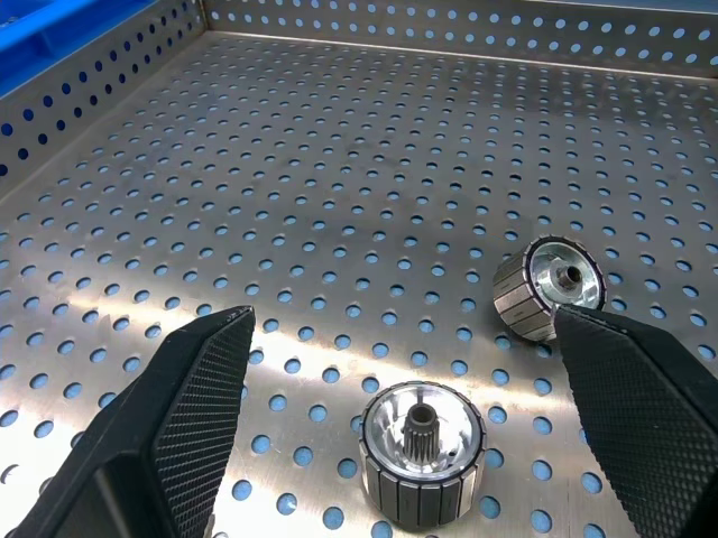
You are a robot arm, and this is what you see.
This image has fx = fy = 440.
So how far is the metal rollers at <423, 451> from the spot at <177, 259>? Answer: 15.2 cm.
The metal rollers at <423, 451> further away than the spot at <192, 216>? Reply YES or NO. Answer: NO.
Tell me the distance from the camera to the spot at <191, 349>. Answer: 7.4 cm.
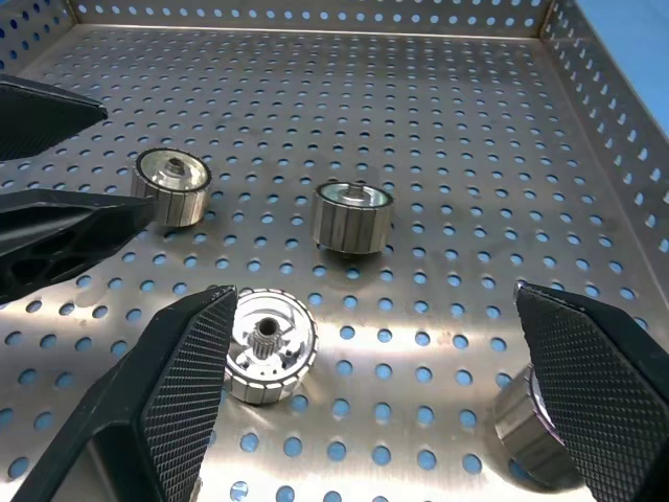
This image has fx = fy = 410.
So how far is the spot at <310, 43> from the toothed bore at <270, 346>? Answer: 30.0 cm.
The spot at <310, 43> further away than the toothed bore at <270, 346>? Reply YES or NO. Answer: YES.
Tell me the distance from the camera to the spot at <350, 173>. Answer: 24.9 cm.
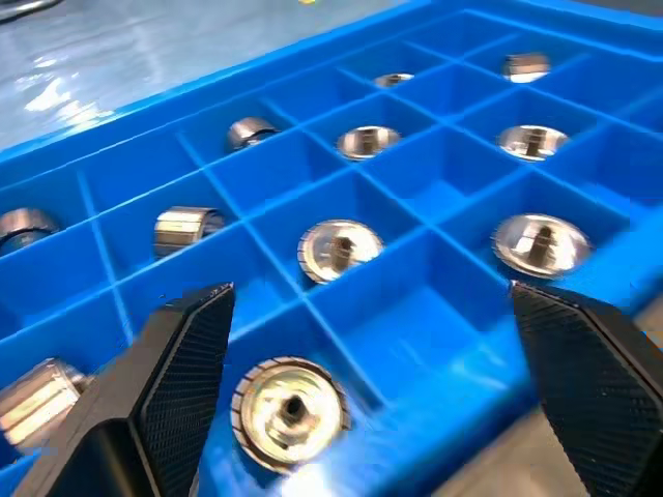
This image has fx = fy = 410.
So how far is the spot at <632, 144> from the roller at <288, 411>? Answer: 18.7 cm.
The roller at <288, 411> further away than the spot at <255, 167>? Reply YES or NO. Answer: NO.
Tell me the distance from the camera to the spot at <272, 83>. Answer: 24.1 cm.
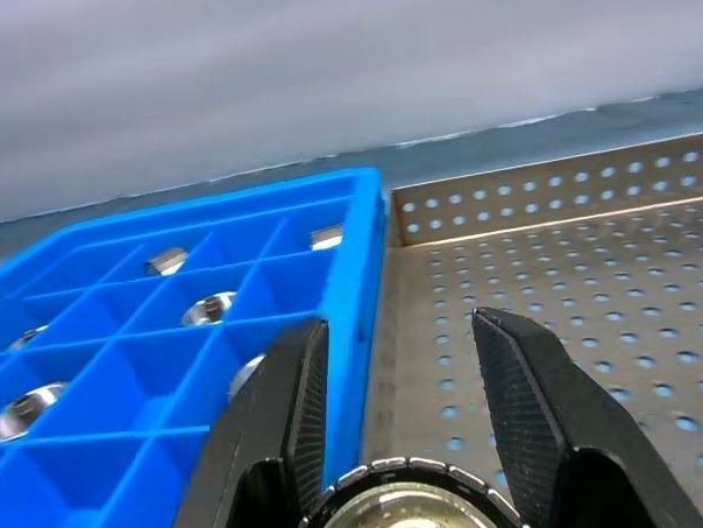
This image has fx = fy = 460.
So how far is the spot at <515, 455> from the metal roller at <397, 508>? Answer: 2.2 cm.
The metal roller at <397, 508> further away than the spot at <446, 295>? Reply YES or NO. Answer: NO.
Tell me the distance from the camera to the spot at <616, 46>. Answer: 42.0 cm.
